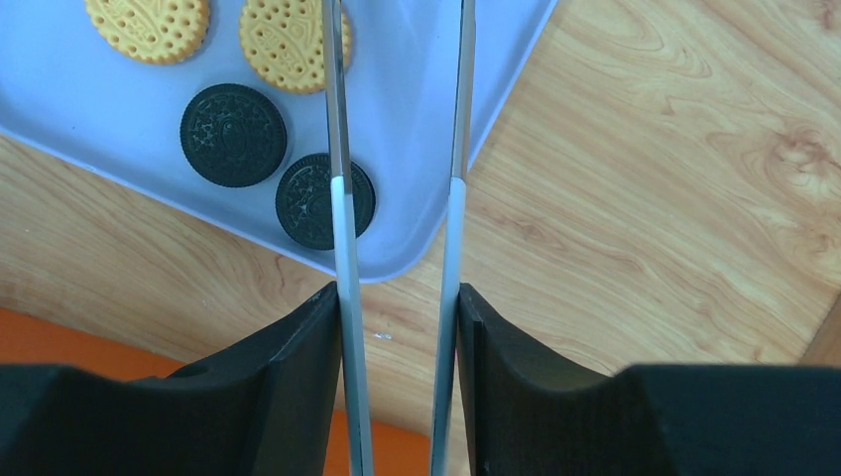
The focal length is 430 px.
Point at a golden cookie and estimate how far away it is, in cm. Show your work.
Position in the image: (153, 30)
Opposite edges: (99, 32), (205, 32)
Span in pixels = 205 - 99 = 106 px
Real span ≈ 4.2 cm
Distance from the camera = focal length × real span / span in pixels = 430 × 4.2 / 106 = 17.0 cm
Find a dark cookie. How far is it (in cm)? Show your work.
Position in the image: (232, 121)
Opposite edges: (180, 135), (286, 135)
Span in pixels = 286 - 180 = 106 px
Real span ≈ 4.6 cm
Distance from the camera = focal length × real span / span in pixels = 430 × 4.6 / 106 = 18.7 cm
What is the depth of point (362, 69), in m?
0.20
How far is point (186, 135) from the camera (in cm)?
18.9
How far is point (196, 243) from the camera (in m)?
0.21
